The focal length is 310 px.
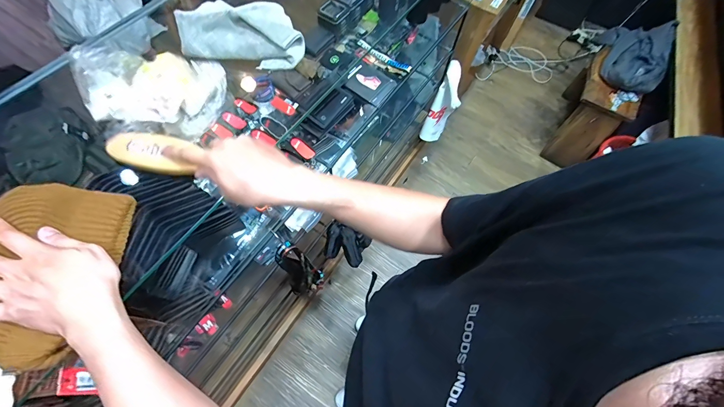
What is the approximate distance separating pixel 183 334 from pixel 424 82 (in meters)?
1.402

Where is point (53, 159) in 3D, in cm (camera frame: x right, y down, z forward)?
(-153.5, -22.0, 156.0)

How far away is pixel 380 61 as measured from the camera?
96.6 centimetres

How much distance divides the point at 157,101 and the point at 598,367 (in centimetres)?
50.5

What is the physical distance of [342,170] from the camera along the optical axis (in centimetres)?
91.8

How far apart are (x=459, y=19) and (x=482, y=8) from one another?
8.20 inches

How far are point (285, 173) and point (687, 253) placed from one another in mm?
340

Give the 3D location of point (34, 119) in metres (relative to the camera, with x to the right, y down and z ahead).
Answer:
(-1.575, -0.407, 1.513)

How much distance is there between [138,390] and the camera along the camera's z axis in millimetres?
301

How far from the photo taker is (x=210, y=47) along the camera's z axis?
1.729ft

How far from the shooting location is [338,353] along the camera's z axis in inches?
56.60

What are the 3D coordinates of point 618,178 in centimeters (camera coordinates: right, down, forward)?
(18.0, -1.8, 22.1)

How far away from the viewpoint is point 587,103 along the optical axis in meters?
1.481

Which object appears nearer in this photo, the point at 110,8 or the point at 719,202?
the point at 719,202

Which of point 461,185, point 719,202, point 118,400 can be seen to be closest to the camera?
point 719,202

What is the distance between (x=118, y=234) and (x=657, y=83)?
1.972 metres

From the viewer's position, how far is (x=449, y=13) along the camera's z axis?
115.6cm

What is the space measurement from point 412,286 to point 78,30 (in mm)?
2472

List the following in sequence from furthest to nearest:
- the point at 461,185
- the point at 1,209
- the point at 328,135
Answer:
the point at 461,185 → the point at 328,135 → the point at 1,209

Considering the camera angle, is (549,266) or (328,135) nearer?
(549,266)

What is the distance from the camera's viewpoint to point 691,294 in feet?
0.520

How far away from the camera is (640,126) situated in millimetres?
1514

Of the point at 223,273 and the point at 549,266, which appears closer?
the point at 549,266
